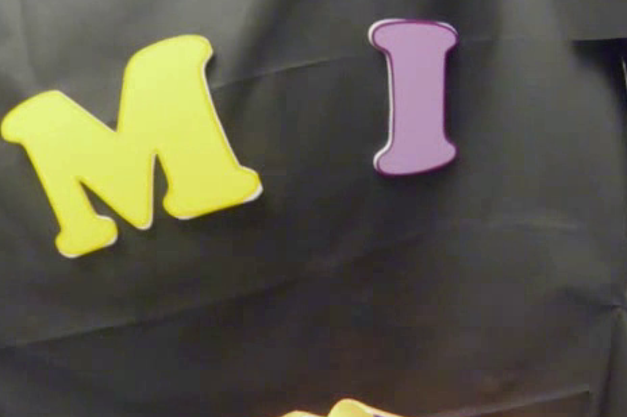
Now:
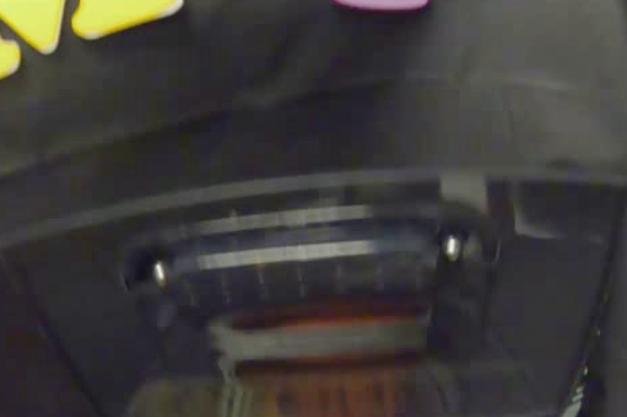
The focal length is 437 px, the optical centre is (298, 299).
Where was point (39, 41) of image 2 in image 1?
[135, 219]
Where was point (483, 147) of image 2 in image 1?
[501, 284]
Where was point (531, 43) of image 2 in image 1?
[539, 192]
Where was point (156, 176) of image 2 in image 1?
[244, 326]
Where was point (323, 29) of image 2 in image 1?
[372, 195]
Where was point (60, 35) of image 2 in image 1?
[153, 215]
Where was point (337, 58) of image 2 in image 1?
[384, 226]
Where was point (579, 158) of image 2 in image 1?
[580, 282]
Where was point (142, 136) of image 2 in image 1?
[231, 297]
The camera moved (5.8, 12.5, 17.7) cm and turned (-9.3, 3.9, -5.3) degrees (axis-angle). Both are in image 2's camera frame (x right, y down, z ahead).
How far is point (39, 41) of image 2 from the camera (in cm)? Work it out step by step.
Same point in image 1: (135, 219)
Lens distortion: too large to triangulate
Depth by eye ≈ 40.0 cm
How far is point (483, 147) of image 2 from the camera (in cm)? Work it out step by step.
Same point in image 1: (501, 284)
Lens distortion: too large to triangulate
Depth by eye ≈ 52.8 cm
